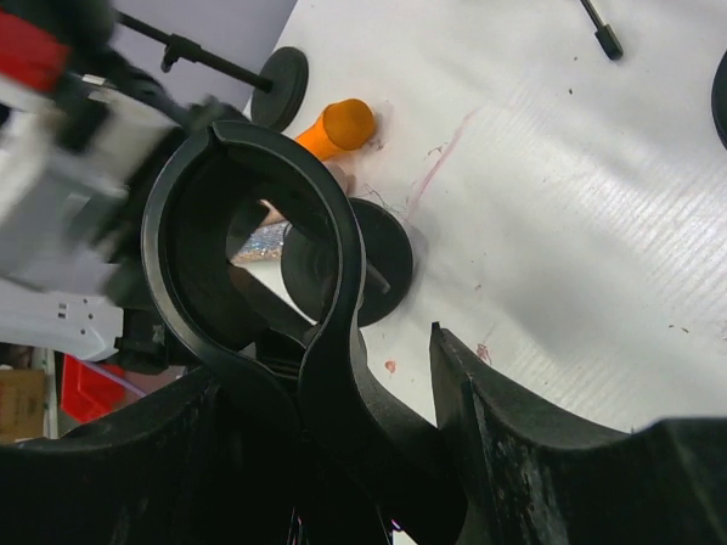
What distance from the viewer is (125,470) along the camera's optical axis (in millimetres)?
61

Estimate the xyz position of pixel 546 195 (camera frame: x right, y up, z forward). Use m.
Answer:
(0.126, 0.053, 0.327)

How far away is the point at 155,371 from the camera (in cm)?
58.6

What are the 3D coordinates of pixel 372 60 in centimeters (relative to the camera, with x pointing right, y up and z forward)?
(1.0, 22.1, 49.7)

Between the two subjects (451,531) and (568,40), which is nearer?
(451,531)

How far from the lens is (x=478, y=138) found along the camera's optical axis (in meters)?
0.378

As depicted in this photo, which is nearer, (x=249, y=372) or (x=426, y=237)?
(x=249, y=372)

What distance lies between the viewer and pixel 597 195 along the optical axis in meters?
0.300

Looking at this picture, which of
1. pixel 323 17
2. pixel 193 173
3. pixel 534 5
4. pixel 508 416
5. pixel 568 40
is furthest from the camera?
pixel 323 17

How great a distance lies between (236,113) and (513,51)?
0.264 meters

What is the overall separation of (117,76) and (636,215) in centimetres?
28.7

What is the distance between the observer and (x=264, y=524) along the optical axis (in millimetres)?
99

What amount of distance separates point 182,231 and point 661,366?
265 mm

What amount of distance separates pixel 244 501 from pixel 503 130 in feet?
1.089

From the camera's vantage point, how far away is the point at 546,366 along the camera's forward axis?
0.308 meters

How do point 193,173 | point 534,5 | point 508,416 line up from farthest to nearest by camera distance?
1. point 534,5
2. point 193,173
3. point 508,416

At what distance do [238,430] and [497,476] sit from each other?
55 millimetres

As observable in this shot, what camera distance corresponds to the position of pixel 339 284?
0.095 metres

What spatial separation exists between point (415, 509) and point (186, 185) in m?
0.081

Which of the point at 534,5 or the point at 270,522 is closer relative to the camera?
the point at 270,522

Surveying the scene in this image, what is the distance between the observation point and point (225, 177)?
10.6 centimetres

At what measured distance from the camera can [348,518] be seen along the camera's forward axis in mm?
97

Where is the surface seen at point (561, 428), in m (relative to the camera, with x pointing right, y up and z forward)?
(0.029, -0.023, 0.070)
